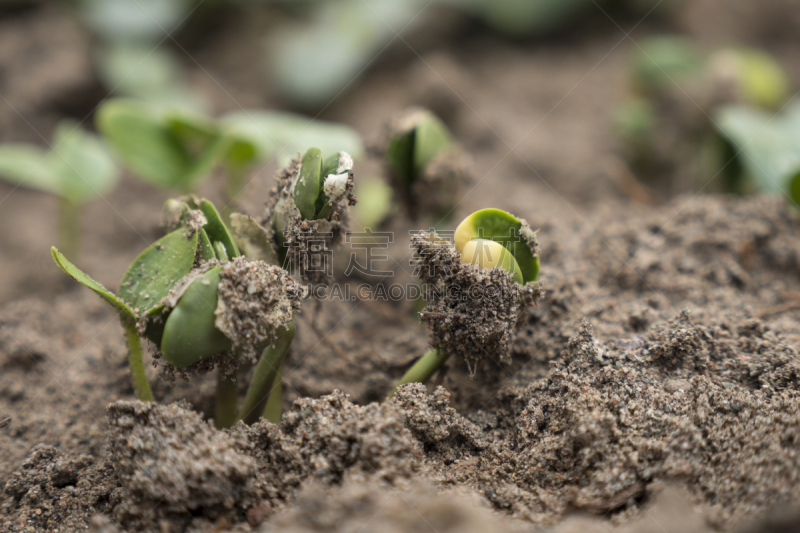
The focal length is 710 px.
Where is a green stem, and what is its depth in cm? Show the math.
Pixel: (265, 377)
Endpoints: (245, 422), (292, 319)
Span in the image = √((292 − 245)² + (422 − 319)²) = 113 px
True span ≈ 1.7 cm
Depth = focal length × true span ÷ span in the image = 710 × 1.7 ÷ 113 = 10.7 cm
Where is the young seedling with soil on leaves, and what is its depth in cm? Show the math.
Pixel: (223, 289)
Endpoints: (139, 397), (337, 154)
Span in the image = √((337 − 139)² + (397 − 154)²) = 313 px
True span ≈ 4.3 cm
Depth = focal length × true span ÷ span in the image = 710 × 4.3 ÷ 313 = 9.8 cm
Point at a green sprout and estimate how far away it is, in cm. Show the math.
Pixel: (208, 141)
Endpoints: (104, 135), (360, 143)
Span in the image = √((360 − 104)² + (143 − 135)²) = 256 px
True span ≈ 5.3 cm
Depth = focal length × true span ÷ span in the image = 710 × 5.3 ÷ 256 = 14.7 cm
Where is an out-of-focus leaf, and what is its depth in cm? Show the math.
Pixel: (290, 134)
Endpoints: (223, 125), (363, 144)
Span in the image = √((363 − 223)² + (144 − 125)²) = 141 px
True span ≈ 3.1 cm
Depth = focal length × true span ÷ span in the image = 710 × 3.1 ÷ 141 = 15.6 cm
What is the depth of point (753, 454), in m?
0.089
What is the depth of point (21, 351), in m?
0.131
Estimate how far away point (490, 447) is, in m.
0.104
